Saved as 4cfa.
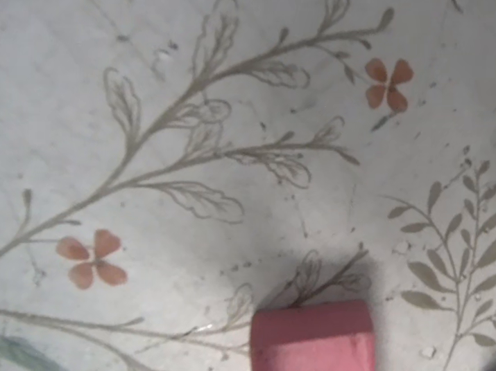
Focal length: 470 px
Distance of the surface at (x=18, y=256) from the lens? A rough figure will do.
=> 12 cm.
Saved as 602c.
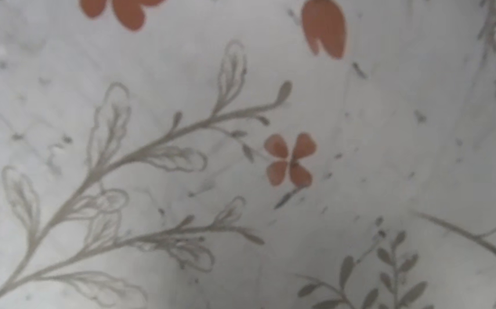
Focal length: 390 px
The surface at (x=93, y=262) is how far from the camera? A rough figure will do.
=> 9 cm.
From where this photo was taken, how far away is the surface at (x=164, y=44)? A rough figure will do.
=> 8 cm.
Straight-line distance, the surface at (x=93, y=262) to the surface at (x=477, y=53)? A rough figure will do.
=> 9 cm.
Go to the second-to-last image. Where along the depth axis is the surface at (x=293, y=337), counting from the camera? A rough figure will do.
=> 11 cm.
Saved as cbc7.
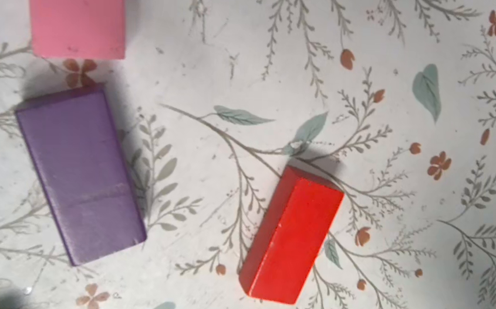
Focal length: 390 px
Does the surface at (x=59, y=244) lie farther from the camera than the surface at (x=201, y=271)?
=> No.
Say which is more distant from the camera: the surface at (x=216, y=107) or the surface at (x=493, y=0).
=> The surface at (x=493, y=0).
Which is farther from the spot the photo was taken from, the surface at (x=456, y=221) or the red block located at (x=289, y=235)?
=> The surface at (x=456, y=221).
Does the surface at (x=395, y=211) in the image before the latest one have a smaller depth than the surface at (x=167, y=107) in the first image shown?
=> Yes.
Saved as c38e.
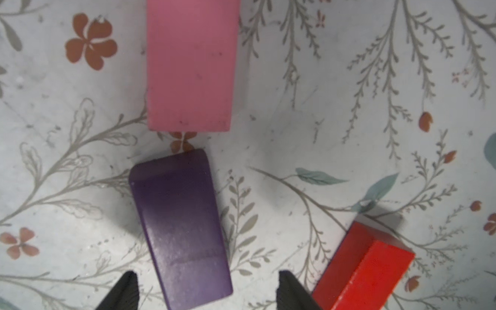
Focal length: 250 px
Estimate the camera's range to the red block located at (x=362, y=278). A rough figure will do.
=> 13 cm.
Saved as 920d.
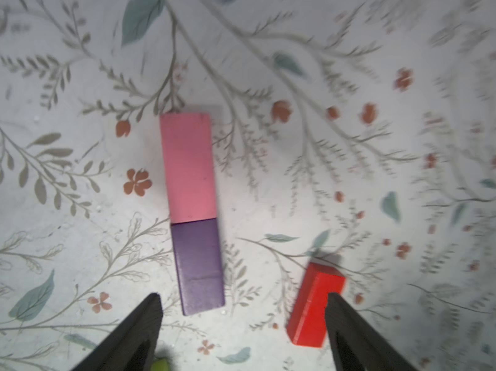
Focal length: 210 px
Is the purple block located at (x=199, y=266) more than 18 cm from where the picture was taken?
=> No.
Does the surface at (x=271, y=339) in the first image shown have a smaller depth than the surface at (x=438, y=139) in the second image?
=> No.
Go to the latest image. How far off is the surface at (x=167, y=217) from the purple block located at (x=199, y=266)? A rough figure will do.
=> 4 cm.
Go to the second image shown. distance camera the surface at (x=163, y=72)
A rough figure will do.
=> 8 cm.
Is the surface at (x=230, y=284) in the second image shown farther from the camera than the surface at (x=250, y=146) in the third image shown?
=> No.
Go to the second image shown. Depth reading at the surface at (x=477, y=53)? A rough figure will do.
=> 8 cm.
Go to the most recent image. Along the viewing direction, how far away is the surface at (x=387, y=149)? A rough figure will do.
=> 18 cm.
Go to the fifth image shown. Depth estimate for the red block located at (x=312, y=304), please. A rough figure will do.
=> 16 cm.
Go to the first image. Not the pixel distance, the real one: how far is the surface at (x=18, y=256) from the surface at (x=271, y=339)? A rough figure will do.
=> 6 cm.
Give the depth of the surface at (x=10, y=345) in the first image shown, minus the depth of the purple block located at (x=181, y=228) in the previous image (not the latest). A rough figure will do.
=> 3 cm.
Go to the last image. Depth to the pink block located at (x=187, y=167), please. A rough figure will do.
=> 12 cm.
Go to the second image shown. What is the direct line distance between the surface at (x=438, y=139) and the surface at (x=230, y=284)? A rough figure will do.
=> 6 cm.
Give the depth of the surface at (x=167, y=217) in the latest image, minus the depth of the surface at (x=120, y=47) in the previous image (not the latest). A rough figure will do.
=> 6 cm.
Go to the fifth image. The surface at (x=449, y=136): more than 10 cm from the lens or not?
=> Yes.
